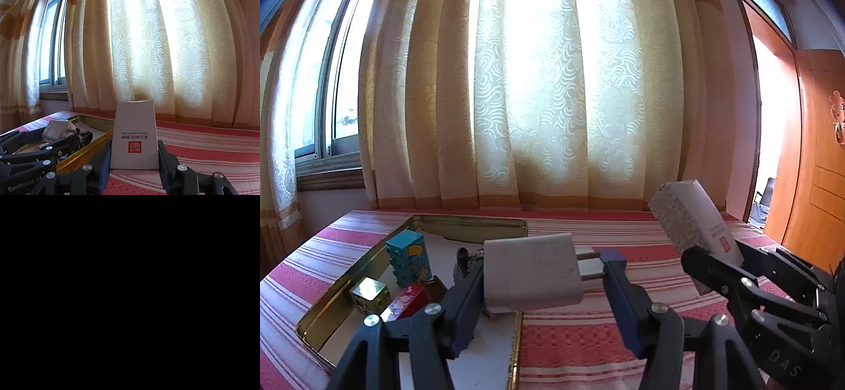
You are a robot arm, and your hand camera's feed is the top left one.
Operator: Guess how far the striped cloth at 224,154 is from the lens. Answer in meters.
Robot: It's 0.26 m away.
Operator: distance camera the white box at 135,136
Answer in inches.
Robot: I'd estimate 4 in.
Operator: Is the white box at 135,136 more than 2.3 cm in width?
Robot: yes
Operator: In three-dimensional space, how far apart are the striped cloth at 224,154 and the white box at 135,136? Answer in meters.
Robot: About 0.30 m.
